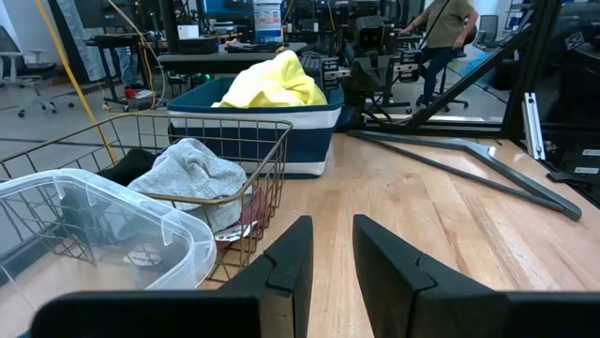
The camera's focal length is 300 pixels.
closer one? the spot at pixel <168, 36> / the spot at pixel <344, 184>
The spot at pixel <344, 184>
In this picture, how far from the camera is the spot at pixel <294, 207> in inches?
18.0 in
distance camera the spot at pixel <354, 110>
Give it in inches.
28.9 in
From the camera, how far is the spot at pixel <561, 192> in inches?
18.9 in
For the spot at pixel <361, 266> and the spot at pixel <217, 150>, whose distance to the camera is larger?
The spot at pixel <217, 150>
Estimate, in the real 3D scene, the distance from the spot at pixel <294, 207> to the spot at pixel <361, 266>. Give it in inches.
14.4 in
Determine the distance from the spot at pixel <354, 110> to the spot at pixel <561, 192>. Give it in inches.
16.7 in
